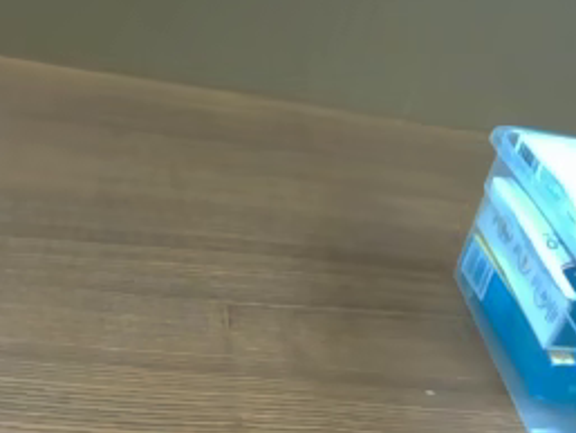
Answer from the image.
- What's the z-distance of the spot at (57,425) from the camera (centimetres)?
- ~30.0 centimetres.
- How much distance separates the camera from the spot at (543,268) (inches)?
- ~14.2 inches.
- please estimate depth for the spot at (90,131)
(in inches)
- ~19.9 inches.
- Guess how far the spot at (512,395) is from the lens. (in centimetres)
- ~38.7 centimetres.
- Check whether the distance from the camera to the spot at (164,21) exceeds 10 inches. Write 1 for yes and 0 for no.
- 1
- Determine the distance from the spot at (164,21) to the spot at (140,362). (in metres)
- ~0.329 metres.
